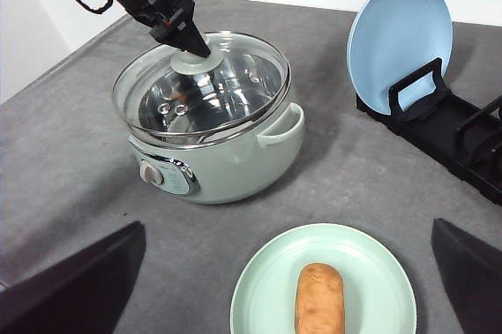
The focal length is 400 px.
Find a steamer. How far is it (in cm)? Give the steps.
Location: (215, 152)
Edge pixels: (130, 143), (287, 96)
Span in pixels = √((287 − 130)² + (143 − 96)²) = 164 px
Actual span ≈ 21.6 cm
Depth = focal length × actual span ÷ span in pixels = 400 × 21.6 ÷ 164 = 52.7 cm
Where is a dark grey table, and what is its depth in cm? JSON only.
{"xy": [369, 181], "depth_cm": 56.9}
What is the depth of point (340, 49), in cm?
80.5
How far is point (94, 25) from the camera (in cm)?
138.7
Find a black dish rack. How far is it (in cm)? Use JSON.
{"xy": [476, 152], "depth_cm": 54.3}
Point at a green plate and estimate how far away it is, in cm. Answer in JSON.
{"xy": [378, 288], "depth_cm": 45.3}
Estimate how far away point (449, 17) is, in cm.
62.1
